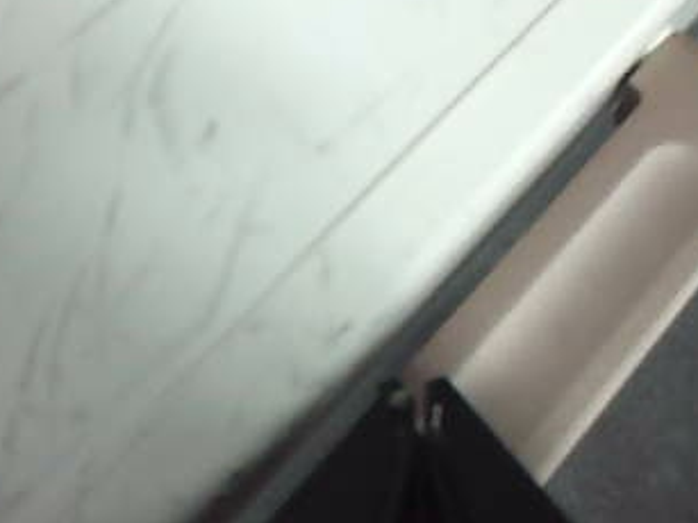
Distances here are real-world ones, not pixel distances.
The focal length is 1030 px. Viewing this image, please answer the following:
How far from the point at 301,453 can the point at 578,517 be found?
21.7 cm

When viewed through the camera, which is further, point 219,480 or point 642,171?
point 642,171

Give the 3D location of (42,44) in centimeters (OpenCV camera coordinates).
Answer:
(-3.6, -2.5, 12.2)

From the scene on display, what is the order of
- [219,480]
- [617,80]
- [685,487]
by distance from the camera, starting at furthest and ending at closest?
1. [685,487]
2. [617,80]
3. [219,480]

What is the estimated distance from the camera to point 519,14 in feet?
0.412

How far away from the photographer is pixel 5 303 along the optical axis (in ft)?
0.366

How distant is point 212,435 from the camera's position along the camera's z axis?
0.109 m

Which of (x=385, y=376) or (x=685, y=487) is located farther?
(x=685, y=487)

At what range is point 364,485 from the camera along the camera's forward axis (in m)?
0.096

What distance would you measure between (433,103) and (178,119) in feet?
0.097

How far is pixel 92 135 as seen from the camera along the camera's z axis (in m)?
0.118

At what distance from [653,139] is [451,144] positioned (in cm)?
3.3

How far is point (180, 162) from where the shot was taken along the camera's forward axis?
4.62 inches

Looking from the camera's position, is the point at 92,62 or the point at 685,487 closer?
the point at 92,62

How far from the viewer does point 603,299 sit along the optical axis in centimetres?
12.9

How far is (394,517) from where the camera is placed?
96 millimetres

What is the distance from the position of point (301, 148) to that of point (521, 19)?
3.3cm

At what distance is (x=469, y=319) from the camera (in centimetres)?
12.7

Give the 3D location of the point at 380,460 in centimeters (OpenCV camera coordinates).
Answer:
(0.3, 1.9, 10.1)

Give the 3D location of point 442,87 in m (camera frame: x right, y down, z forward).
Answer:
(0.011, -0.021, 0.122)

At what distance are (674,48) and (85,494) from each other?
0.094 meters

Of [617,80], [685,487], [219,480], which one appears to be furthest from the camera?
[685,487]
